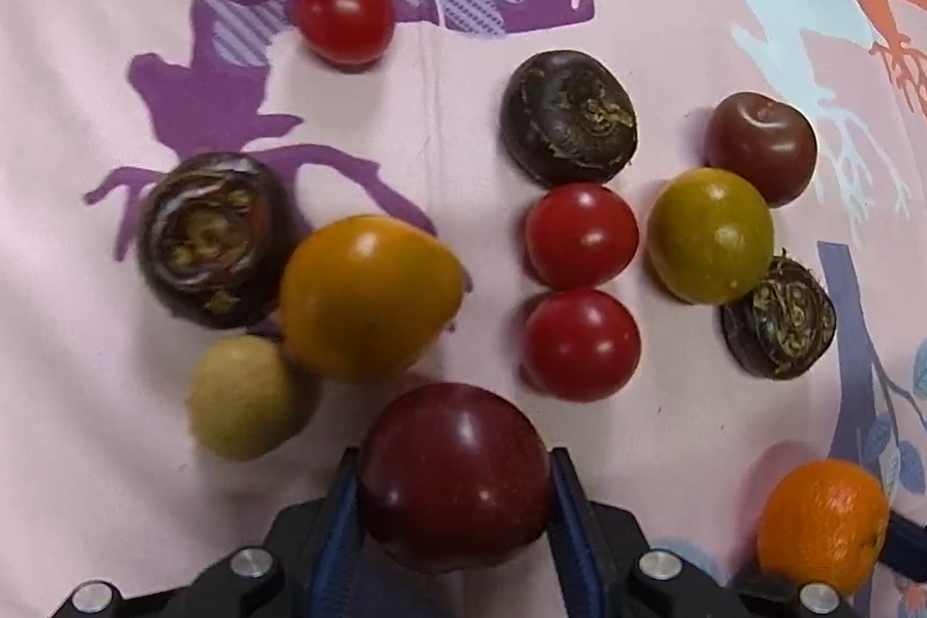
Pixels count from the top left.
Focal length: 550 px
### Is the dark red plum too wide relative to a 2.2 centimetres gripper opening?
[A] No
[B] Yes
B

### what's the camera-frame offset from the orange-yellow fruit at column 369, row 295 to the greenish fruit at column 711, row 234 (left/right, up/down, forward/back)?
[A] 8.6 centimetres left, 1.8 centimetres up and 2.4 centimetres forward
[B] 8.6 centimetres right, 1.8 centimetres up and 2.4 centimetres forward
B

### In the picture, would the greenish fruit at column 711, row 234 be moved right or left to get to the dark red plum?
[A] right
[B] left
B

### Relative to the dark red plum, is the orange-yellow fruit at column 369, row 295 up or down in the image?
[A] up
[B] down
A

